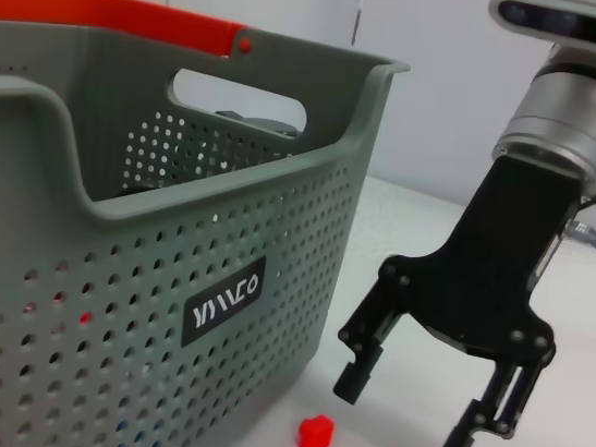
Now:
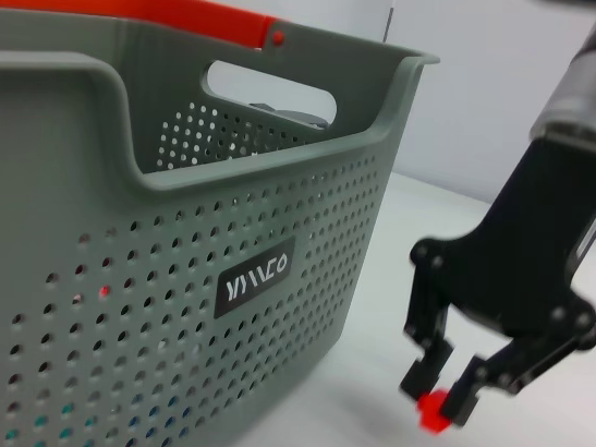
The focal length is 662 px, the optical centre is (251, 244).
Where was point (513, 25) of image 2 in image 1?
[482, 27]
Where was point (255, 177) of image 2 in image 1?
[220, 198]
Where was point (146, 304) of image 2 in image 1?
[105, 338]
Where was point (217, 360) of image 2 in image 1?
[186, 389]
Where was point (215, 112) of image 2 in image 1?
[182, 122]
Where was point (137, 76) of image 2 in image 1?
[101, 86]
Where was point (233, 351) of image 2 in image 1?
[204, 379]
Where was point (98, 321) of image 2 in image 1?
[52, 360]
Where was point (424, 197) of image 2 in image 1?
[398, 201]
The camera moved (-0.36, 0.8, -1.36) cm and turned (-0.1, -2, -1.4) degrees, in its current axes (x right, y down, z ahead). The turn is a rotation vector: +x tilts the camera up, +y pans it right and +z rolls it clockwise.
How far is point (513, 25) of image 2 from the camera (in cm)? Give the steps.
Same point in image 1: (482, 27)
Lens distortion: small
Corrected for the turn = (482, 27) rotated by (0.1, 2, 1.4) degrees = (514, 29)
Parallax in y = 29 - 25 = 4 px, too small to triangulate
Depth ~ 81.5 cm
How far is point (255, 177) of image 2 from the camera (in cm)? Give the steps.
Same point in image 1: (220, 198)
Lens distortion: small
Corrected for the turn = (220, 198) rotated by (0.1, 2, 1.4) degrees = (244, 196)
Parallax in y = 196 - 177 = 19 px
Pixels from centre = 196 - 244 = -48 px
Depth = (focal length * move down - pixels from centre * move ahead) / parallax = (662 * 0.8 - (-48) * (-1.36)) / 19 = (529.6 - 65.28) / 19 = 464.32 / 19 = 24.4 cm
